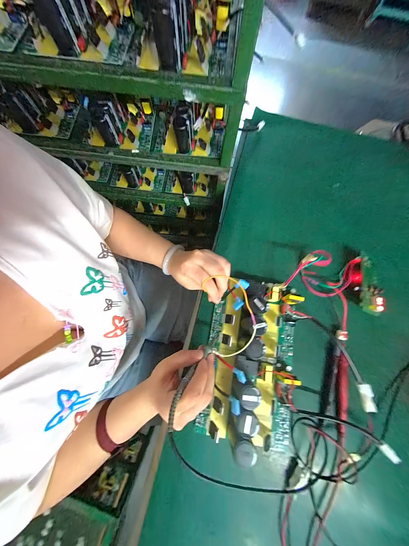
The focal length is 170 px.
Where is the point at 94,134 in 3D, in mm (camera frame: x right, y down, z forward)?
(-226, -285, 356)

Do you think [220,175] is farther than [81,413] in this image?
Yes

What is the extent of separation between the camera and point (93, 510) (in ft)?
1.32

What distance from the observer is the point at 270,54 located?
168.0 cm

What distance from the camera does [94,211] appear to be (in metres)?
0.28

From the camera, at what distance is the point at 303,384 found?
0.911ft

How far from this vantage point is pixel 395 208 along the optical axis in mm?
363

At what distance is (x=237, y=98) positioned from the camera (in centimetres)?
23.3

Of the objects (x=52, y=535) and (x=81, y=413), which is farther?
(x=52, y=535)

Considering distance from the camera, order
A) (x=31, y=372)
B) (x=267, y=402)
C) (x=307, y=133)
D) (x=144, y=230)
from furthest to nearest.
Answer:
(x=307, y=133)
(x=144, y=230)
(x=267, y=402)
(x=31, y=372)

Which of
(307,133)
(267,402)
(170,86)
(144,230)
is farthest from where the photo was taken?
(307,133)

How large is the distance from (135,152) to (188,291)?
1.055 feet

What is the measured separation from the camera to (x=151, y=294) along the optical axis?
0.45 metres

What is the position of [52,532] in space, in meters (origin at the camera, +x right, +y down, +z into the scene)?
(-0.361, 0.615, 0.409)

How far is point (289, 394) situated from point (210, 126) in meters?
0.51

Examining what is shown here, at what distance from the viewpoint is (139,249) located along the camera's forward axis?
35.2 cm

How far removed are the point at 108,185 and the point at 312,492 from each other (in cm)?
70.6

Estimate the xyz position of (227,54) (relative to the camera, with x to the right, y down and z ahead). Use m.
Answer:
(0.033, -0.315, 0.249)

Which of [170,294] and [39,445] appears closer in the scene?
[39,445]

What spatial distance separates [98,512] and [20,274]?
599 millimetres

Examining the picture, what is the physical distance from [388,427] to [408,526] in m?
0.11

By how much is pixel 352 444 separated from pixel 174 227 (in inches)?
23.75

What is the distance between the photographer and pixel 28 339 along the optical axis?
0.644 ft
